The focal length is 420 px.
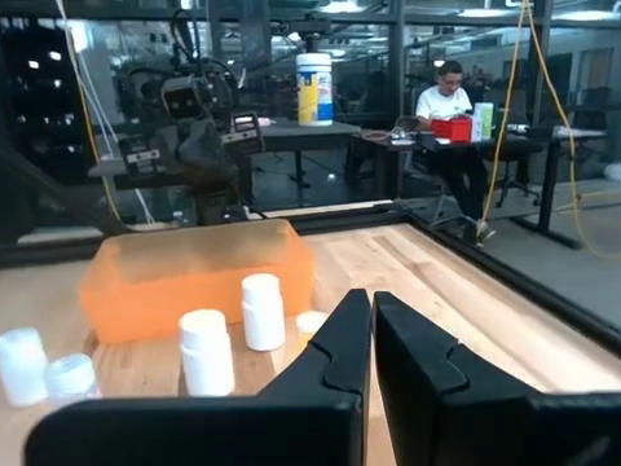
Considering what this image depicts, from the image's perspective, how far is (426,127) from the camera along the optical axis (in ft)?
8.945

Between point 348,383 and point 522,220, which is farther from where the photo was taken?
point 522,220

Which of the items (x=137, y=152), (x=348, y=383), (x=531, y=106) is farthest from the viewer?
(x=531, y=106)

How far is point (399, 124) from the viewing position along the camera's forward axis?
2.922 meters

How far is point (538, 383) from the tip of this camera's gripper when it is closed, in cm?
33.5

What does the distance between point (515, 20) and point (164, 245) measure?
4.304 meters

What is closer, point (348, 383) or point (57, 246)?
point (348, 383)

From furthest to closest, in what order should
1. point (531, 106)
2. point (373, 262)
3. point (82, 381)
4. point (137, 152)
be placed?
point (531, 106) → point (373, 262) → point (137, 152) → point (82, 381)

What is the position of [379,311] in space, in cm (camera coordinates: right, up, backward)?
(1.5, -1.7, -9.0)

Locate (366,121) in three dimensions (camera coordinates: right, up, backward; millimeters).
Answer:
(504, 991, -3699)

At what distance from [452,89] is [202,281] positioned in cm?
329.8

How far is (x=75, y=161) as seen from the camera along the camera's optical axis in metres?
3.489

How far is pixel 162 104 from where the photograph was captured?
0.556 m

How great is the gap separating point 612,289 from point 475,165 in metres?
1.274

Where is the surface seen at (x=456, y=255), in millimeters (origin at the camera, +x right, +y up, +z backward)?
(229, -36, -645)

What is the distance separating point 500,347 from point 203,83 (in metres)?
0.486

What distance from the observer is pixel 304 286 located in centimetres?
50.3

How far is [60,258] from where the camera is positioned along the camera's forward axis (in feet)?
2.284

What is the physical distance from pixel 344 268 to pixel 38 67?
360.8cm

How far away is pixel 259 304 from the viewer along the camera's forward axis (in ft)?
1.363

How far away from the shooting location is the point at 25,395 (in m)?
0.370

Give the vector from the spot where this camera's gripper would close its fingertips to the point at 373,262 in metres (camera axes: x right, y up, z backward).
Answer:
(0.080, -0.026, -0.532)

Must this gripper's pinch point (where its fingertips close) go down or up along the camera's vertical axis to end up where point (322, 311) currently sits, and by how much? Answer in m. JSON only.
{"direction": "down", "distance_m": 0.075}

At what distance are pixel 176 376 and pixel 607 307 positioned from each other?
2245 millimetres

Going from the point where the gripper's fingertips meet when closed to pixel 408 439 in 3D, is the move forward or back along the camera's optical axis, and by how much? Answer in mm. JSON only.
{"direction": "back", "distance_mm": 36}

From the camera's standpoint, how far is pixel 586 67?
4011mm

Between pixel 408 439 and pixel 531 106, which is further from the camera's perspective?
pixel 531 106
